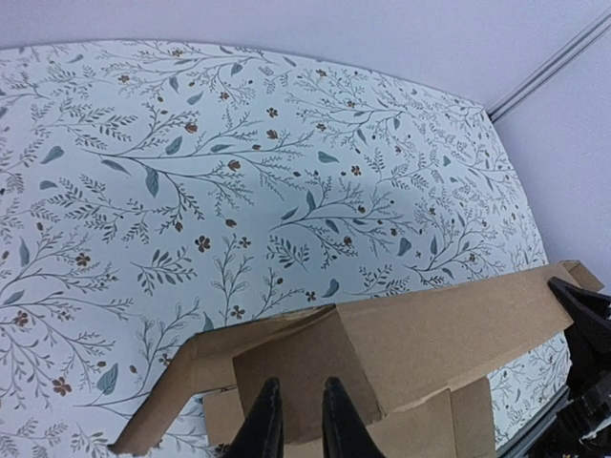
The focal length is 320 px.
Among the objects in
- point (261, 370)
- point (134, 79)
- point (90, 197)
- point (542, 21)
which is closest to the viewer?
point (261, 370)

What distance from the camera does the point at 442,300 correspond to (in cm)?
16.1

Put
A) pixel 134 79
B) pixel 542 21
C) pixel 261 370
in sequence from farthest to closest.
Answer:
pixel 542 21 > pixel 134 79 > pixel 261 370

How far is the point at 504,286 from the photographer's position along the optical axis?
18.9 cm

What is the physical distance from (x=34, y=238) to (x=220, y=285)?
206 millimetres

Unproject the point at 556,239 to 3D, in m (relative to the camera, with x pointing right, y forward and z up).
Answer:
(0.607, 0.616, -0.035)

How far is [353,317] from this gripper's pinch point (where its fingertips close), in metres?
0.05

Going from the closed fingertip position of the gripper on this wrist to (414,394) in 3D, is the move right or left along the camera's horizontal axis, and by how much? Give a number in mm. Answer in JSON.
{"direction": "right", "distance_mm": 44}

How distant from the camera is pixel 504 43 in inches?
20.43

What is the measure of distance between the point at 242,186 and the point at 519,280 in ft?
0.98

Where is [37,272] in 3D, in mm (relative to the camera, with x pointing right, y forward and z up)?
(-261, 246, -47)

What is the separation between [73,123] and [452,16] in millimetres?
613

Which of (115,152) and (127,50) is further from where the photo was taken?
(127,50)

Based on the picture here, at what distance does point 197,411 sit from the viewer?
0.855 feet

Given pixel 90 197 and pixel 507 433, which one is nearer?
pixel 90 197

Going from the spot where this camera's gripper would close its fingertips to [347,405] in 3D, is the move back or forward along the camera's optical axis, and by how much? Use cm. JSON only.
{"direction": "back", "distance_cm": 1.7}

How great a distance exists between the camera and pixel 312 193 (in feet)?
1.33

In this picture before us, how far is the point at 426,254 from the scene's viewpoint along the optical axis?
0.44 m

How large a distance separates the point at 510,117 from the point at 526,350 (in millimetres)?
804

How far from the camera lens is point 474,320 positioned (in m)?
0.15

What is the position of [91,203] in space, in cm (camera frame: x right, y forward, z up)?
(-22.2, 29.4, 2.2)

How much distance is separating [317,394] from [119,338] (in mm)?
231

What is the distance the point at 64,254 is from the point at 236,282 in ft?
0.60

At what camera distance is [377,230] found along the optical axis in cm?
42.3

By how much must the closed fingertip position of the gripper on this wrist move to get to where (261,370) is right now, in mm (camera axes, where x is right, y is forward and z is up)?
(-19, 45, -14)

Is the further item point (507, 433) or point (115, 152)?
point (507, 433)

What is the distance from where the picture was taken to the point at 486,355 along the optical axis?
13.7 cm
